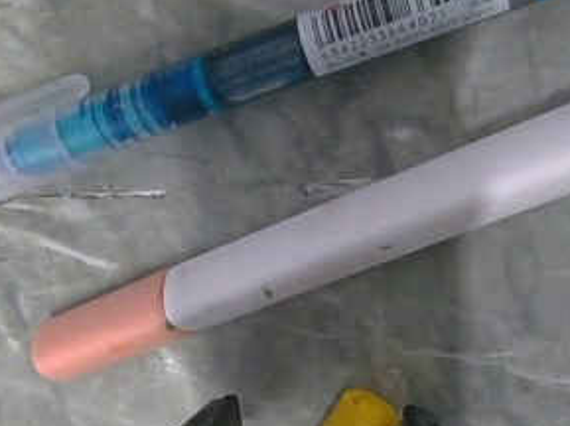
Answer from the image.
To centre the blue-teal pen at pixel (32,139) in the next shot, should the wrist yaw right or left?
(a) right
(b) left
Answer: b
If the image is given a quarter turn counterclockwise, would the yellow cap at pixel (361,423) end up above or below the salmon-pink pen cap at pixel (115,326)?
(a) below
(b) above
Answer: b
Would a left-to-right scan of this photo reach the blue-teal pen at pixel (32,139) before the yellow cap at pixel (361,423)?
(a) yes
(b) no
Answer: a
